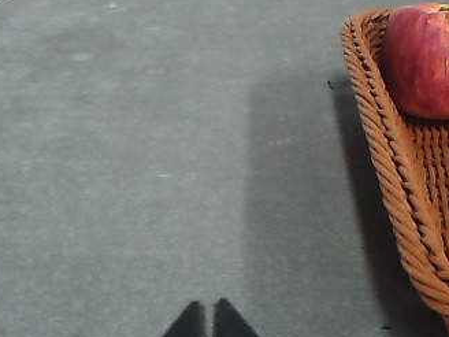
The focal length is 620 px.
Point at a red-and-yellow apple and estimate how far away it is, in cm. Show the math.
Position in the image: (441, 48)
Edges: (440, 4), (440, 118)
Size in the image = 118 − 4 = 114 px
Actual size ≈ 6.7 cm
Distance = focal length × actual size ÷ size in the image = 620 × 6.7 ÷ 114 = 36.4 cm
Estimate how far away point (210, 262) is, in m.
0.309
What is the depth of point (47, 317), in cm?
28.2
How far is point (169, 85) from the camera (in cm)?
48.3
